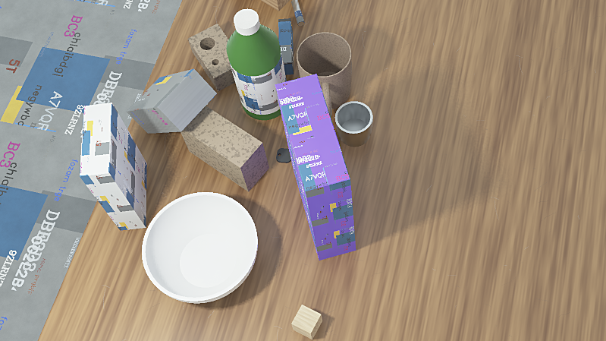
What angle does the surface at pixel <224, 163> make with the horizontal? about 90°
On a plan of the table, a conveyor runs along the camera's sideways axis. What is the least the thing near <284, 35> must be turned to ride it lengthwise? about 88°
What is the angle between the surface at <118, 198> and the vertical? about 0°
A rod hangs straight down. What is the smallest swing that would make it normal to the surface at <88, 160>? about 0°
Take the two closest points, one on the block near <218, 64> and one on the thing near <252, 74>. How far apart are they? about 0.016 metres
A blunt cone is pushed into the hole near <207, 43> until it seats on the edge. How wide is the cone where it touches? about 0.022 metres
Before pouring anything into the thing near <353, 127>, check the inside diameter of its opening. about 0.043 metres
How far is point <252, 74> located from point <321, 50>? about 0.129 metres
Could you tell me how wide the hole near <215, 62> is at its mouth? about 0.010 metres
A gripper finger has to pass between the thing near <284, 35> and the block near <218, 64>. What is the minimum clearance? about 0.048 metres
